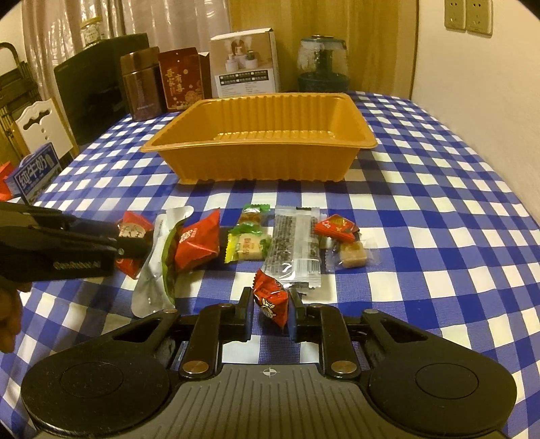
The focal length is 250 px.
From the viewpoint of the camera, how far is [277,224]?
223mm

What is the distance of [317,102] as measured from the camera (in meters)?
0.38

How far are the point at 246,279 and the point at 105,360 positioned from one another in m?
0.16

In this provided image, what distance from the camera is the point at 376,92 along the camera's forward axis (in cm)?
59.6

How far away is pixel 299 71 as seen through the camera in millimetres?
509

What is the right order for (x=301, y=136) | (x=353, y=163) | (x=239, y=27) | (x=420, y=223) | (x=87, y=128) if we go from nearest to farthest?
(x=420, y=223) < (x=353, y=163) < (x=301, y=136) < (x=239, y=27) < (x=87, y=128)

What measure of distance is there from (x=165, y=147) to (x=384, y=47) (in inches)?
25.01

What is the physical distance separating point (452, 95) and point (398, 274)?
19.83 inches

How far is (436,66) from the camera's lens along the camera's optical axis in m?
0.42

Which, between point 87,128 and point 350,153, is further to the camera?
point 87,128

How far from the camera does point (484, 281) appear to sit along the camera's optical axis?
174mm

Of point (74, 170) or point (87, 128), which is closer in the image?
point (74, 170)

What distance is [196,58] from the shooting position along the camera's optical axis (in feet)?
1.53

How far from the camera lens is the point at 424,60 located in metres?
0.46

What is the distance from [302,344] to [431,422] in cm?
13.4

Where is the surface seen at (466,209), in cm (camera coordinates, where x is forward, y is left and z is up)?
(24.7, -25.0, 3.1)

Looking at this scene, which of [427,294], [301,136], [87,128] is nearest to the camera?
[427,294]

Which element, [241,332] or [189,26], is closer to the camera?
[241,332]

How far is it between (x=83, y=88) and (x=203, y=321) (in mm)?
1028

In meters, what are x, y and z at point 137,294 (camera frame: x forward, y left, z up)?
(0.187, 0.111, -0.051)

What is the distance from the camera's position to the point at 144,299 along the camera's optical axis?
18.5cm

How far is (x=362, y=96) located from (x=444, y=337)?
0.63 meters

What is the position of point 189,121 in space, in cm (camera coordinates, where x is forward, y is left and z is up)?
(36.3, 12.8, 18.0)
